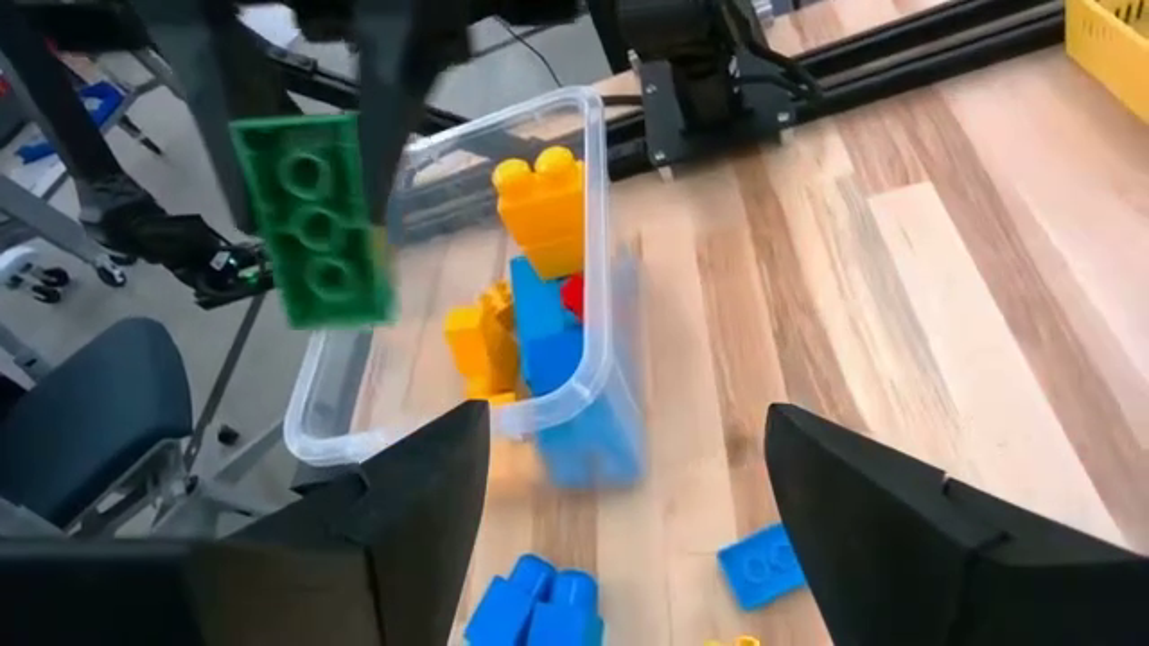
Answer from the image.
Query: Let me know the depth of the blue block at (x=760, y=562).
Result: Approximately 31.6 cm.
Query: The green block at (x=297, y=151): how wide?
Result: Approximately 3.1 cm.
Query: What does the green block at (x=297, y=151) measure lengthwise?
Result: Approximately 6.2 cm.
Query: Can you tell how far the green block at (x=297, y=151) is from the camera?
Result: Approximately 16.3 cm.
